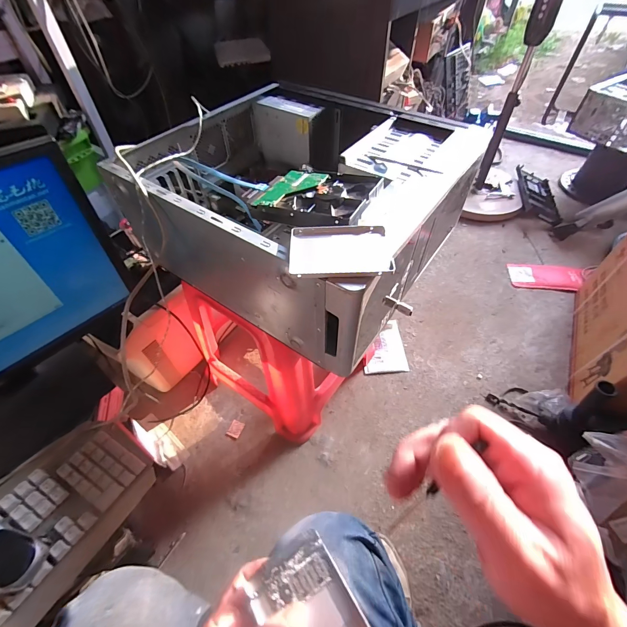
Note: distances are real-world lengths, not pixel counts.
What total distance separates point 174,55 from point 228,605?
77.61 inches

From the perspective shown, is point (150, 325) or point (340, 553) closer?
point (340, 553)

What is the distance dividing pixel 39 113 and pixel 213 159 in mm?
698

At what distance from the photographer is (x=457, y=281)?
1.17m

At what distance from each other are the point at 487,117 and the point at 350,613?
1875mm

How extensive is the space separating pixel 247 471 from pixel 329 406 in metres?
0.26

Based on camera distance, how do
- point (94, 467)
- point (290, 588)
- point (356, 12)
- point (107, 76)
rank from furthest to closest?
point (107, 76) → point (356, 12) → point (94, 467) → point (290, 588)

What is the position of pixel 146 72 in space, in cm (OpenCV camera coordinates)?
(-63.6, -91.6, 120.7)

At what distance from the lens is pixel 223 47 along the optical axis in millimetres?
1544

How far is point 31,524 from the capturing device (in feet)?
1.40

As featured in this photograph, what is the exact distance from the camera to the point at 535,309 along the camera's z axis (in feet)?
3.56

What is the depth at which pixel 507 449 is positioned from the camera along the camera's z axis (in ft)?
0.56

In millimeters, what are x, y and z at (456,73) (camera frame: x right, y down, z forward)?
(678, -1138, 1507)

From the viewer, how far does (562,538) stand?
149 millimetres

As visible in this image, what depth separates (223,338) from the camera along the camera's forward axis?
986 mm

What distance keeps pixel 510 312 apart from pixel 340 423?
0.71m

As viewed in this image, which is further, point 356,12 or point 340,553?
point 356,12

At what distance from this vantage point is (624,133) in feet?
4.24

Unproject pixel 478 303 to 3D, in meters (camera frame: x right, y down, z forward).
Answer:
(0.570, -0.035, 1.100)

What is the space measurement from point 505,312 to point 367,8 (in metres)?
1.01

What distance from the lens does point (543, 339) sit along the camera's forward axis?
1007 mm

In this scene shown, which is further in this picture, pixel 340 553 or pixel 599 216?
pixel 599 216

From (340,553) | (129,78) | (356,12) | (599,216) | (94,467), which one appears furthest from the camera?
(599,216)
